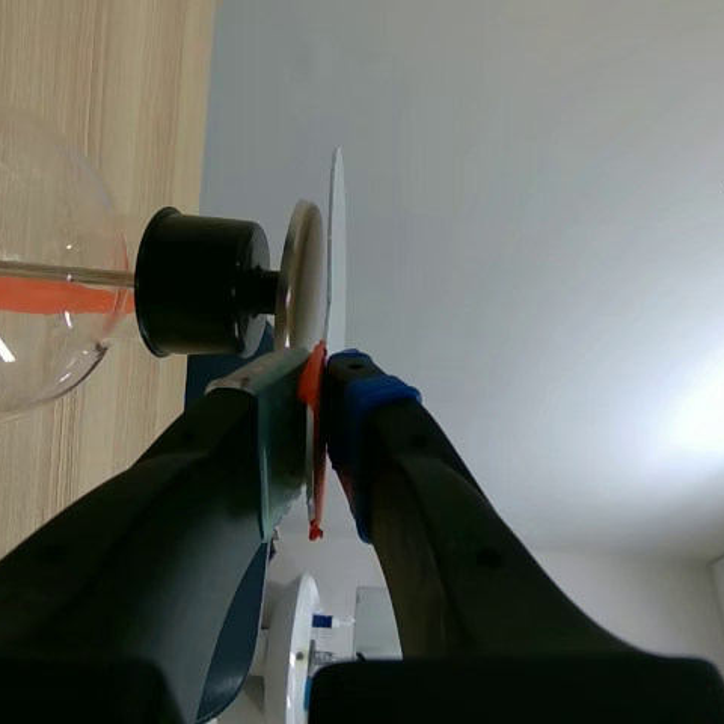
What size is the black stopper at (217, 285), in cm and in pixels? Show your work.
True span ≈ 3.3 cm
Edge pixels: (134, 279), (276, 290)
Span in pixels = √((276 − 134)² + (290 − 279)²) = 142 px
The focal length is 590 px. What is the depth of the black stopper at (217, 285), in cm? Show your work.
Distance = focal length × true span / span in pixels = 590 × 3.3 / 142 = 13.7 cm
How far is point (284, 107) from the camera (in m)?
1.050
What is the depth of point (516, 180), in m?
1.148
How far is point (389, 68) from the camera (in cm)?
98.6
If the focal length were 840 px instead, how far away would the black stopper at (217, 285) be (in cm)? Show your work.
Distance = focal length × true span / span in pixels = 840 × 3.3 / 142 = 19.5 cm
